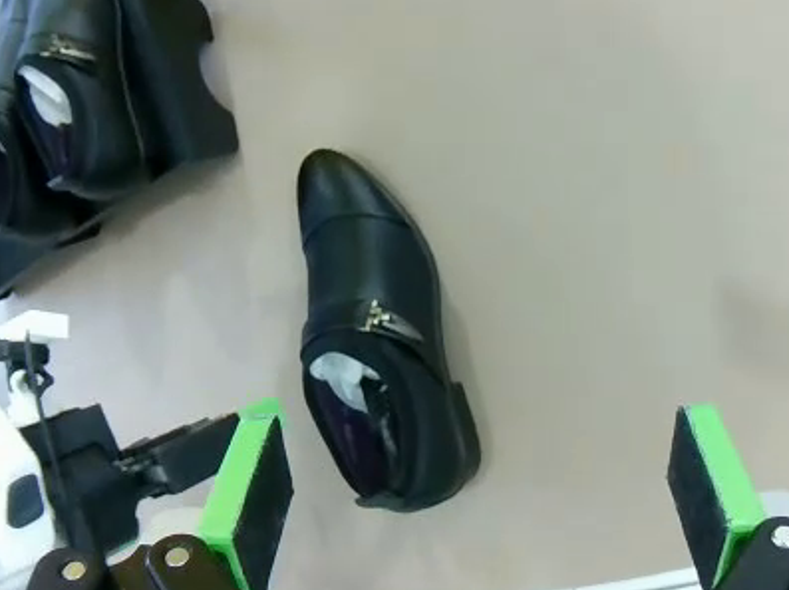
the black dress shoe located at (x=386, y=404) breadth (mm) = 97
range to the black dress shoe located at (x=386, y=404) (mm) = 443
